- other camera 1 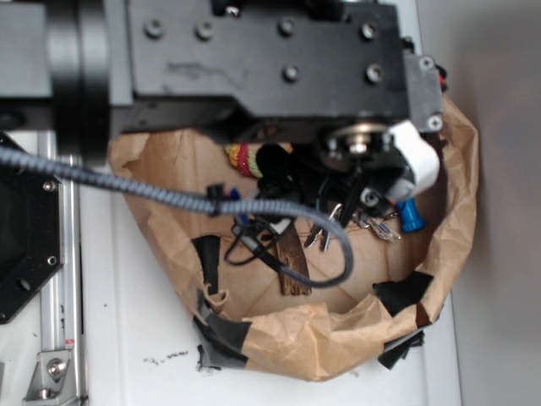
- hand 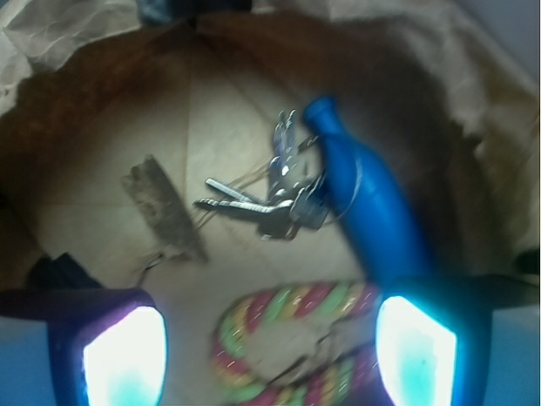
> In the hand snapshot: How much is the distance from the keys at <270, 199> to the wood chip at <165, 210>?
~2.4 in
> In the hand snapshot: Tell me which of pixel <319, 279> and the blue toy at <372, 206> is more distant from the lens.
pixel <319, 279>
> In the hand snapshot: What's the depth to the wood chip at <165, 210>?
~5.7 in
